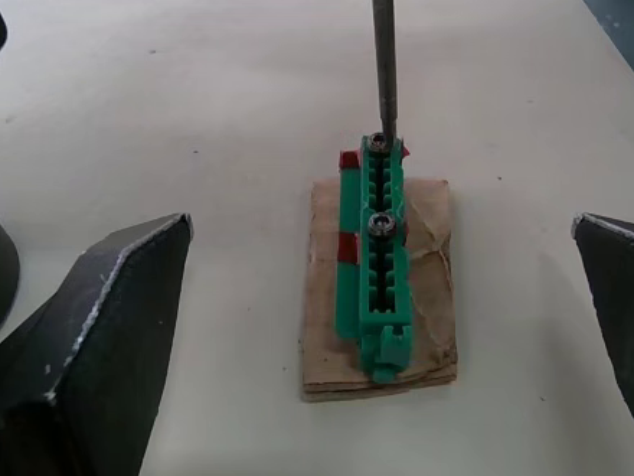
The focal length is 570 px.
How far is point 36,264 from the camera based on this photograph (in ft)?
0.39

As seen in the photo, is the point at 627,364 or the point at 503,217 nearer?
the point at 627,364

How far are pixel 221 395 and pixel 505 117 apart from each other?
0.09m

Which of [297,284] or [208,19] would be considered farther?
[208,19]

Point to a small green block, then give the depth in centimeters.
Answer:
(372, 243), 10.0 centimeters

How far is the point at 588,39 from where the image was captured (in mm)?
156

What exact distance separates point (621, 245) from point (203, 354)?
7.3 cm

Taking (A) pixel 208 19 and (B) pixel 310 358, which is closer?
(B) pixel 310 358

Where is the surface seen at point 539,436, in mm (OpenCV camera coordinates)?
(36, 32, 92)

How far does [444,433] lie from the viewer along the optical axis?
0.307ft

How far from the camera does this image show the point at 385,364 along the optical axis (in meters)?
0.10

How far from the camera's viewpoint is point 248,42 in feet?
0.54

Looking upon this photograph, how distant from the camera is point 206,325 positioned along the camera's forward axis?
0.11 meters

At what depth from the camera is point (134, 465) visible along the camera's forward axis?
0.07 metres

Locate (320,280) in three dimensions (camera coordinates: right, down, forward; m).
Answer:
(0.001, 0.008, 0.110)

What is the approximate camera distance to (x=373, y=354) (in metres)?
0.09
